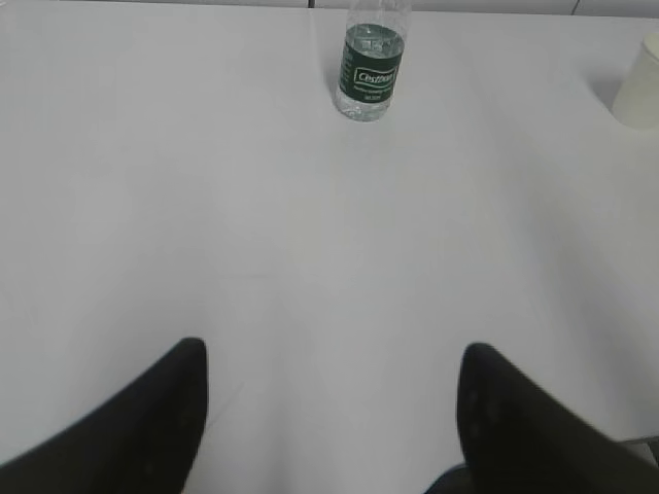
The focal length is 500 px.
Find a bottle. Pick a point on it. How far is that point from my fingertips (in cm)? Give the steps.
Where the fingertips would meet: pixel (339, 363), depth ~ 12.0 cm
Bottle: pixel (376, 30), depth ~ 46.6 cm
Ahead = object depth - fingertip depth = 46.6 - 12.0 = 34.6 cm
Right of the fingertips ~ 4.0 cm
Down from the fingertips ~ -21.5 cm
Total distance = sqrt(ahead**2 + right**2 + down**2) = sqrt(34.6**2 + 4.0**2 + (-21.5)**2) = 40.9 cm
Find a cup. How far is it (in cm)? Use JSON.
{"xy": [634, 107], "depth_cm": 56.8}
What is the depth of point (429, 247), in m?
0.435
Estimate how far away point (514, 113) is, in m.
0.572
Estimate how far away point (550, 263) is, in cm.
43.6
